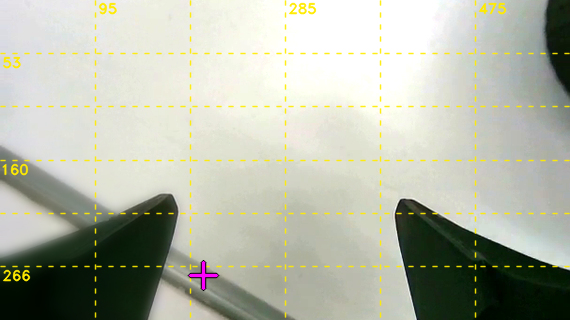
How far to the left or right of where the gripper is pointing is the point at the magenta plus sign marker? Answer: left 8.9 centimeters
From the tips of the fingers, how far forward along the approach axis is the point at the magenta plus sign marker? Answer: 6.0 centimeters
